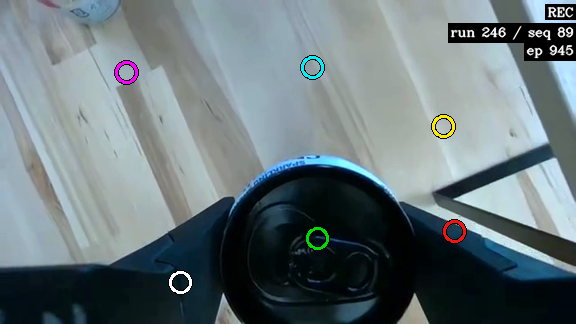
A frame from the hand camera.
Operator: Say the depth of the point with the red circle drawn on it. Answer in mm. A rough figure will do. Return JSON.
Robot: {"value_mm": 80}
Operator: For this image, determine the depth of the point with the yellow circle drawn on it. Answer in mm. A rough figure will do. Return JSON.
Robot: {"value_mm": 223}
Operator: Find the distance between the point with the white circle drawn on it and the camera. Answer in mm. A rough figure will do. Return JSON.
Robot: {"value_mm": 57}
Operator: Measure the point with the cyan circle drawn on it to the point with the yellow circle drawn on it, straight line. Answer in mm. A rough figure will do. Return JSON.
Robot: {"value_mm": 111}
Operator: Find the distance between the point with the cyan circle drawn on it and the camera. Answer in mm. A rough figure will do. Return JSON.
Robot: {"value_mm": 229}
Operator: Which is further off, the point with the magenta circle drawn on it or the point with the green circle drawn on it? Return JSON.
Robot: {"value": "point with the magenta circle drawn on it"}
